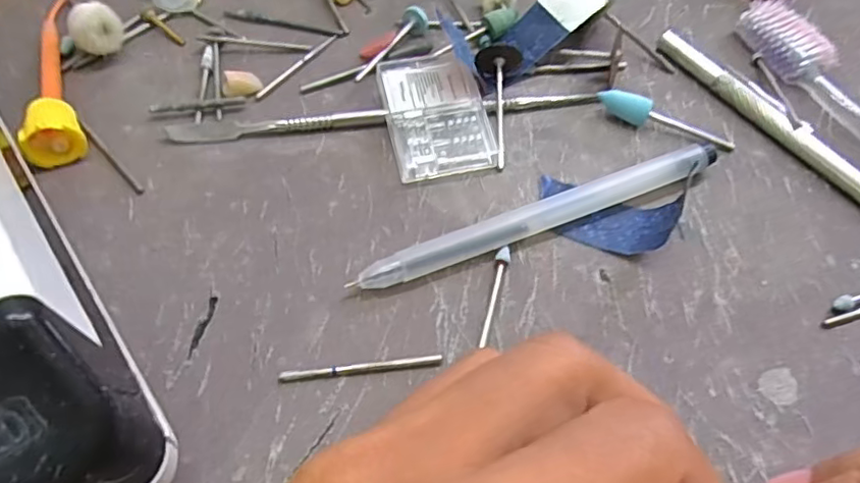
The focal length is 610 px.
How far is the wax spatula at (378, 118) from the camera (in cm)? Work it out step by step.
Edge pixels: (165, 135), (588, 102)
Physical span ≈ 15.0 cm
Span in the image = √((588 - 165)² + (135 - 102)²) = 424 px
Distance from the camera = focal length · physical span / span in the image = 610 · 15.0 / 424 = 21.6 cm
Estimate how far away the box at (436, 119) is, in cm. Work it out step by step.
Edge pixels: (422, 58), (448, 176)
Physical span ≈ 4.2 cm
Span in the image = √((448 - 422)² + (176 - 58)²) = 121 px
Distance from the camera = focal length · physical span / span in the image = 610 · 4.2 / 121 = 21.2 cm
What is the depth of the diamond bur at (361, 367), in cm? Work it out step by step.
Edge pixels: (277, 377), (443, 359)
Physical span ≈ 4.5 cm
Span in the image = √((443 - 277)² + (377 - 359)²) = 167 px
Distance from the camera = focal length · physical span / span in the image = 610 · 4.5 / 167 = 16.4 cm
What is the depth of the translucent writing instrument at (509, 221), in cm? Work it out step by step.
Edge pixels: (349, 285), (717, 151)
Physical span ≈ 12.4 cm
Span in the image = √((717 - 349)² + (285 - 151)²) = 392 px
Distance from the camera = focal length · physical span / span in the image = 610 · 12.4 / 392 = 19.3 cm
